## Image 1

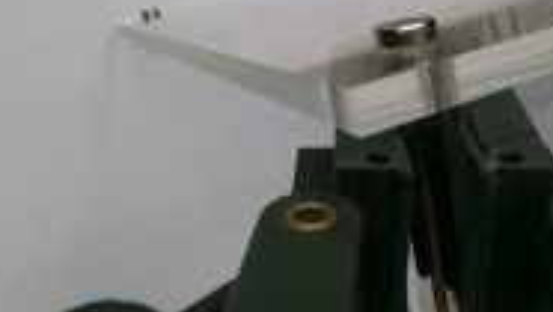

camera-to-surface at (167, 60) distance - 0.275 m
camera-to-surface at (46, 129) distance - 0.250 m
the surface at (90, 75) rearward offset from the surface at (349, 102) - 0.190 m
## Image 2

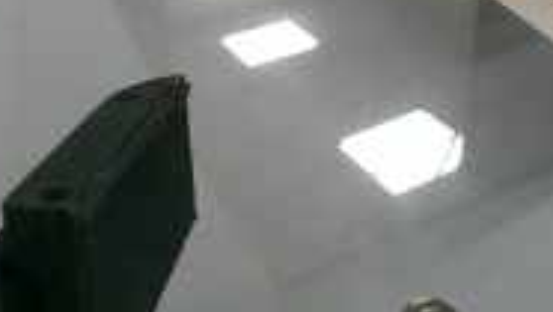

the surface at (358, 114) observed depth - 0.183 m
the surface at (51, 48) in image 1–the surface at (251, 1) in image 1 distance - 0.089 m
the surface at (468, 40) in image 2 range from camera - 0.202 m
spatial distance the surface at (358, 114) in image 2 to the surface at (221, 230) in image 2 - 0.053 m
